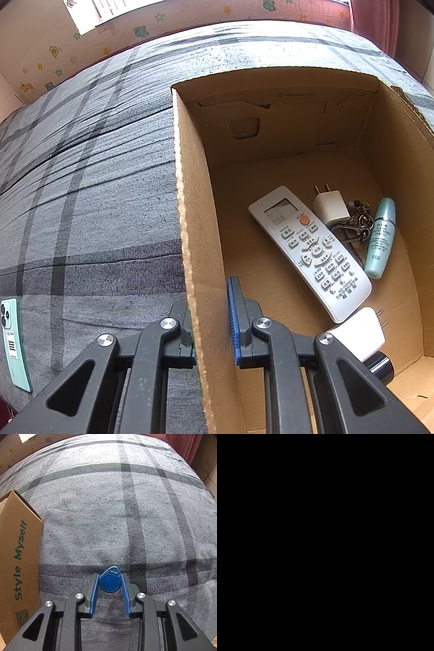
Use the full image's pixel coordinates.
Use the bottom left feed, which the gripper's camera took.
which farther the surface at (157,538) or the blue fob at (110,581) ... surface at (157,538)
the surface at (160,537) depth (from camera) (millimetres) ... 169
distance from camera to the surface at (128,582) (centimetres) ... 9.6
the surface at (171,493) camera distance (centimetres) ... 20.6
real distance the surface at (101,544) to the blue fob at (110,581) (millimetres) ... 73
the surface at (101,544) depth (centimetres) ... 17.1
